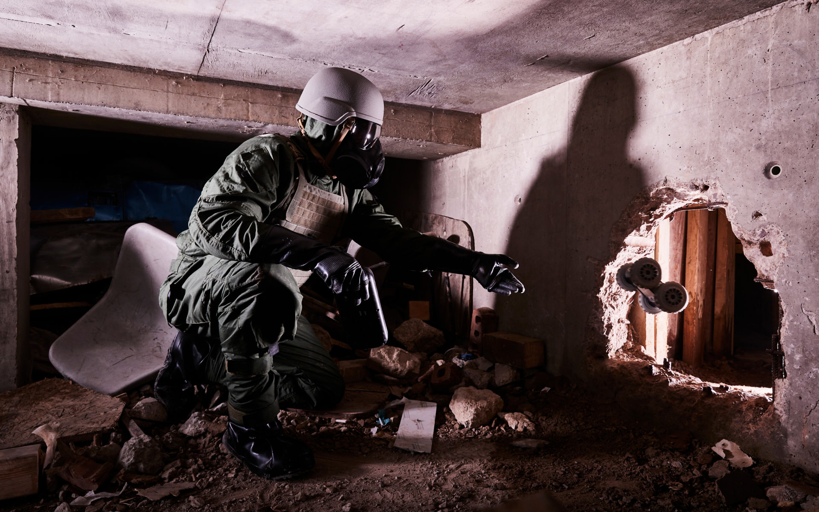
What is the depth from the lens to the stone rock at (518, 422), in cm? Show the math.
Edge pixels: (498, 413), (533, 432)
Real span across the line of sight ≈ 23.4 cm
Apparent span = √((533 - 498)² + (432 - 413)²) = 40 px
Focal length ≈ 480 px
Distance from the camera = focal length × real span / apparent span = 480 × 23.4 / 40 = 280.8 cm
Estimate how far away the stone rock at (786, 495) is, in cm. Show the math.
Edge pixels: (766, 496), (806, 494)
Real span across the line of sight ≈ 16.2 cm
Apparent span = √((806 - 766)² + (496 - 494)²) = 40 px
Distance from the camera = focal length × real span / apparent span = 480 × 16.2 / 40 = 194.4 cm
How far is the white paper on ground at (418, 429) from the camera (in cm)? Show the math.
Edge pixels: (419, 400), (412, 450)
Real span across the line of sight ≈ 29.1 cm
Apparent span = √((419 - 412)² + (450 - 400)²) = 50 px
Distance from the camera = focal length × real span / apparent span = 480 × 29.1 / 50 = 279.4 cm
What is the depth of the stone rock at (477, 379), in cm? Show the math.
Edge pixels: (463, 371), (492, 379)
Real span across the line of sight ≈ 21.6 cm
Apparent span = √((492 - 463)² + (379 - 371)²) = 30 px
Distance from the camera = focal length × real span / apparent span = 480 × 21.6 / 30 = 345.6 cm
